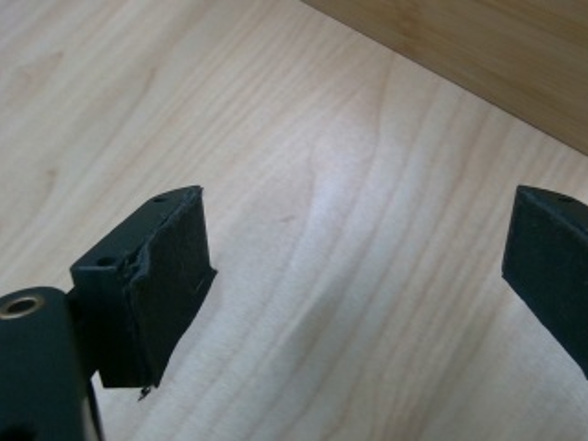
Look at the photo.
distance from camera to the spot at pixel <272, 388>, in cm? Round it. The depth is 12 cm.
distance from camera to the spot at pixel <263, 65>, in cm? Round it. The depth is 18 cm.
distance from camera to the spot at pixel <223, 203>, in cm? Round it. The depth is 15 cm.
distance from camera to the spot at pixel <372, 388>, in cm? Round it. The depth is 11 cm.
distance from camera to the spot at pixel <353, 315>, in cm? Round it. The depth is 12 cm.
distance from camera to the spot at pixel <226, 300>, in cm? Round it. The depth is 14 cm.
